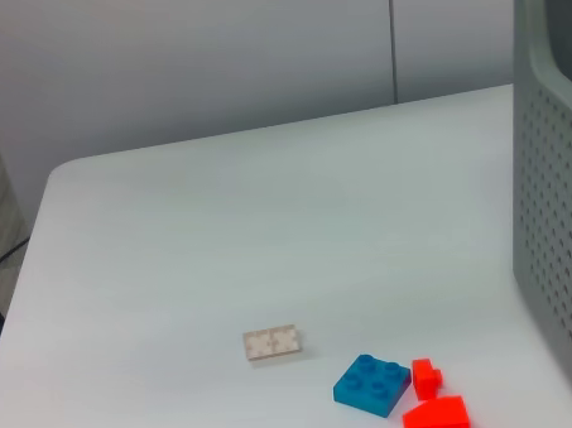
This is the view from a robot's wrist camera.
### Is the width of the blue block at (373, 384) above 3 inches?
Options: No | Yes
No

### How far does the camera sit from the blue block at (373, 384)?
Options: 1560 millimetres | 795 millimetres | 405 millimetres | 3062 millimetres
405 millimetres

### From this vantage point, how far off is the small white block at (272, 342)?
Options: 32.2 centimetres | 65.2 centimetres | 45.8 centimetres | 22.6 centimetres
45.8 centimetres

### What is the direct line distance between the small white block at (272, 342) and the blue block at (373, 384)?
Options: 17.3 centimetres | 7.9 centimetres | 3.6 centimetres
7.9 centimetres

